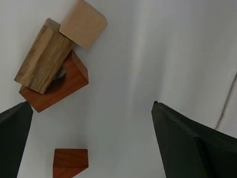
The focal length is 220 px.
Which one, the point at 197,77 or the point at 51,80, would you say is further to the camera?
the point at 197,77

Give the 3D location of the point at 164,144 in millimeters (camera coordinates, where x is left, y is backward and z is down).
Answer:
(-26, -127, 31)

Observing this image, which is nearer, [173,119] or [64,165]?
[173,119]

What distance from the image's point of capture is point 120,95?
0.821ft

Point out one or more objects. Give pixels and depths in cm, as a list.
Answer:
- reddish-brown arch block (66, 88): 20.3 cm
- tan bar (42, 58): 18.4 cm
- pale cube (82, 22): 17.5 cm
- reddish-brown wedge (69, 165): 25.8 cm

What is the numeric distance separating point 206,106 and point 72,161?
0.573 feet

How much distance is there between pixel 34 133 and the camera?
10.17 inches

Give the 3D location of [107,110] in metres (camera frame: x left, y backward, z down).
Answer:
(0.013, -0.257, 0.025)

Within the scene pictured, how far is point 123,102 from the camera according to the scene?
25.5cm

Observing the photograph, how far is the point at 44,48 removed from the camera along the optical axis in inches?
7.09

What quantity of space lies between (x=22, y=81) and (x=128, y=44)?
107 mm

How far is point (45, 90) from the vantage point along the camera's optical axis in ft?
0.67

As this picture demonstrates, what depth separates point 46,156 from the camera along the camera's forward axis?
279 mm

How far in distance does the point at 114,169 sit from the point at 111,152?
3.4 centimetres

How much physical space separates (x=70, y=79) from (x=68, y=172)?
0.12m

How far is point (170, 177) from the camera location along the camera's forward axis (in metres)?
0.12

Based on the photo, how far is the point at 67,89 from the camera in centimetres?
20.4

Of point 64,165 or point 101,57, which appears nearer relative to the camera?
point 101,57
